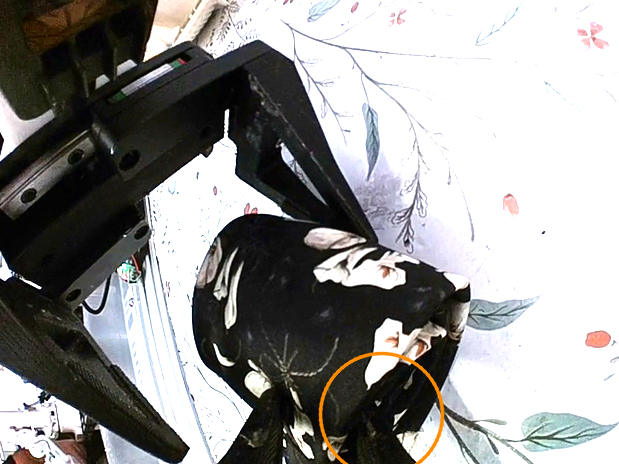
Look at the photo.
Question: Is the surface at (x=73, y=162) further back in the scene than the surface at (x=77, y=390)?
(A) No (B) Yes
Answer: (B)

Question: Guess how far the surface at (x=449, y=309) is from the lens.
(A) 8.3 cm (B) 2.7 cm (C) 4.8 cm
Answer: (A)

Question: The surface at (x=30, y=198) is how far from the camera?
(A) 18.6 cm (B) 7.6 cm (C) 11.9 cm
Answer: (B)

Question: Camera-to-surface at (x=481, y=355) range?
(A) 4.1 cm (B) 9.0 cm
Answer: (B)

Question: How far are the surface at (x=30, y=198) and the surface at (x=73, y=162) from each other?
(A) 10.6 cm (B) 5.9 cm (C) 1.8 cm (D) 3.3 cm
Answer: (C)

